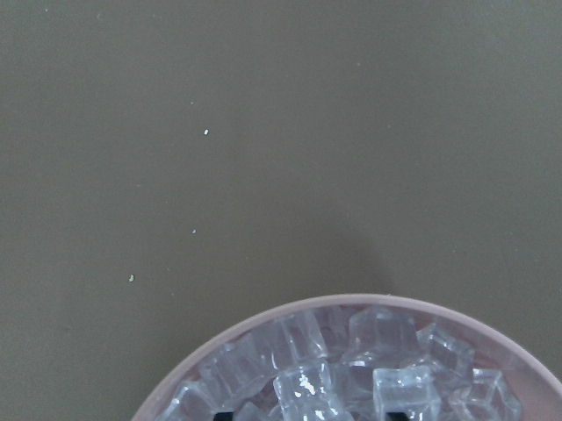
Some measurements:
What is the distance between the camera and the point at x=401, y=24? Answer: 25.2 centimetres
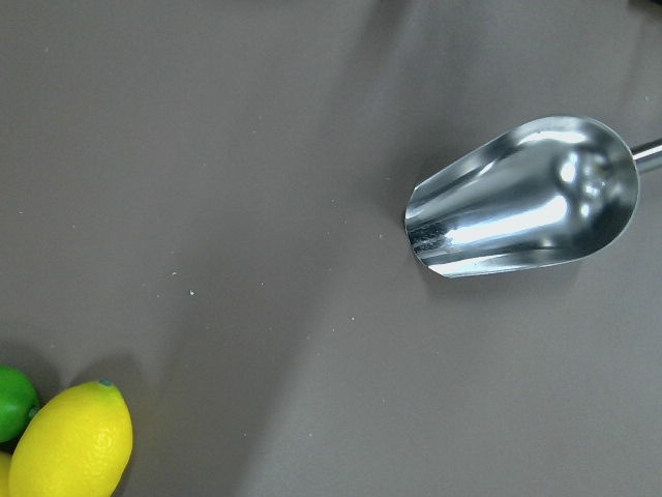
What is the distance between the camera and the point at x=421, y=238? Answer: 34.3 centimetres
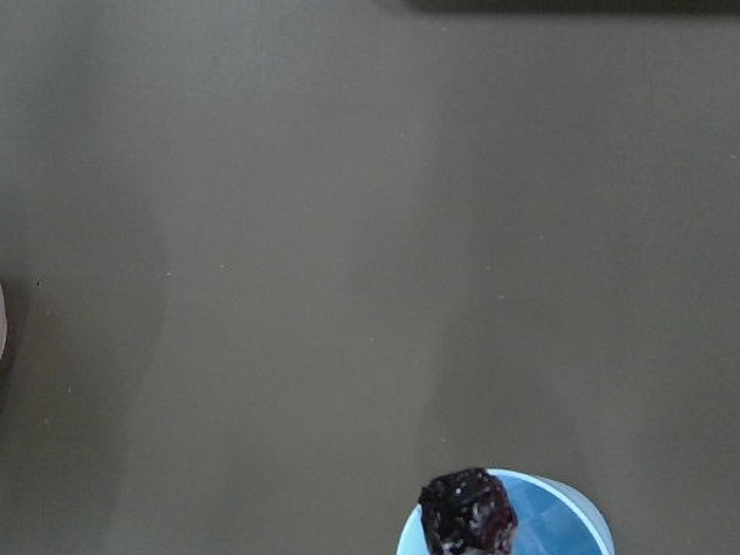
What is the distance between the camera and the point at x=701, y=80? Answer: 30.7 centimetres
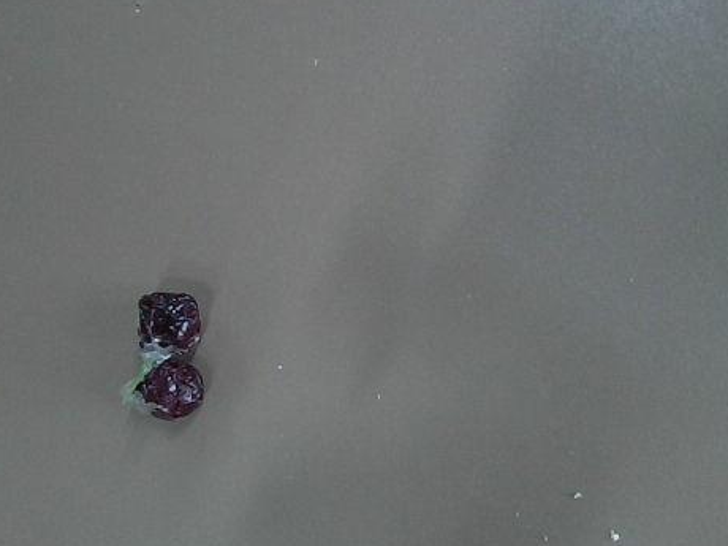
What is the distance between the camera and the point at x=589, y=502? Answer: 27.3 centimetres
